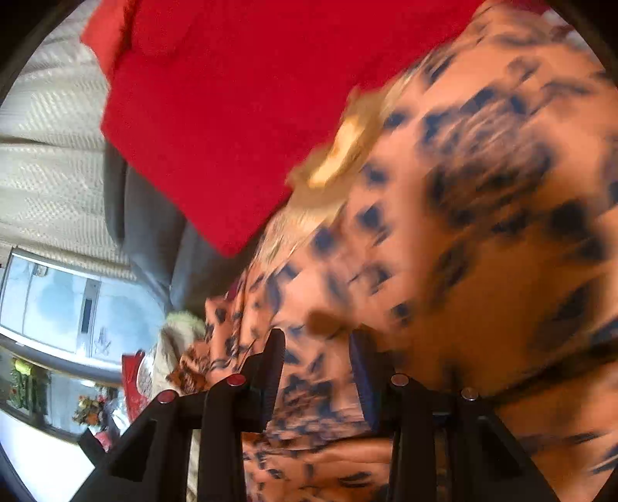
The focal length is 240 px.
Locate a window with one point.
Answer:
(70, 305)

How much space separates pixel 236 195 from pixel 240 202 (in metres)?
0.010

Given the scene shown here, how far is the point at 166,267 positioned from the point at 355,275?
0.532 m

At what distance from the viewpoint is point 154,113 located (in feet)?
0.704

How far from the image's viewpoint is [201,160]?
23.8 cm

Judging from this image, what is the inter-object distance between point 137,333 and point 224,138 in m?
1.168

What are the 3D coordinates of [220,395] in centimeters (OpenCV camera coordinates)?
(-2.9, 3.9, 6.4)

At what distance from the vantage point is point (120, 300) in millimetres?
940

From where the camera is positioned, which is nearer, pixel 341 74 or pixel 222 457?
pixel 222 457

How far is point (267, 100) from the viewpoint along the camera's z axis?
0.174 metres

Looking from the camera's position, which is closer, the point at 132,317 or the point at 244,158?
the point at 244,158

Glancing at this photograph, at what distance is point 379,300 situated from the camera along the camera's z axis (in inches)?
4.20

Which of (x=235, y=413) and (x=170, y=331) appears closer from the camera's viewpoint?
(x=235, y=413)

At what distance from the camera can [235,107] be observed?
7.37 inches

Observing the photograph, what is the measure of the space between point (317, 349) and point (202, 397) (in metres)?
0.075

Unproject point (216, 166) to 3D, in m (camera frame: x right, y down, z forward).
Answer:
(-0.110, -0.121, 0.237)

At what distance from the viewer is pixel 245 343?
18.5 cm

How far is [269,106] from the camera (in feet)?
0.584
